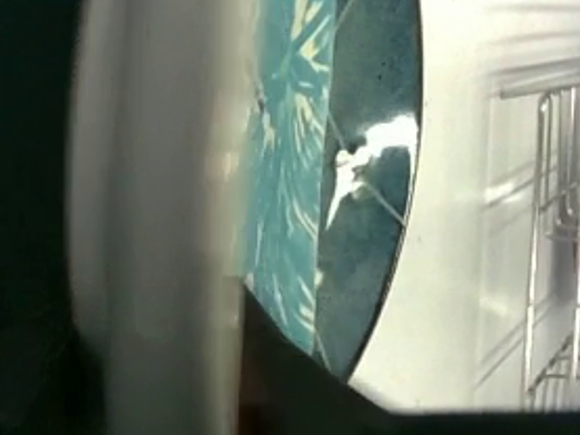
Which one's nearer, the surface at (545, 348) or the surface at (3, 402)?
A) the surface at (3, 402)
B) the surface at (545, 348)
A) the surface at (3, 402)

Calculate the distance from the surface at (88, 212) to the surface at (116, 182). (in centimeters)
0.9 centimetres

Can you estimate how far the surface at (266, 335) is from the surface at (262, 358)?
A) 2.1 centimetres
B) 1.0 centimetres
B) 1.0 centimetres

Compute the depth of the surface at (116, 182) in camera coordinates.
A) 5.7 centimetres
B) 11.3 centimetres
B) 11.3 centimetres

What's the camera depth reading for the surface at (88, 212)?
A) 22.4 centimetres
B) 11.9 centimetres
B) 11.9 centimetres

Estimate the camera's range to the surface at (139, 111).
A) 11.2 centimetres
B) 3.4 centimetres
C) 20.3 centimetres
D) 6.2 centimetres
A) 11.2 centimetres

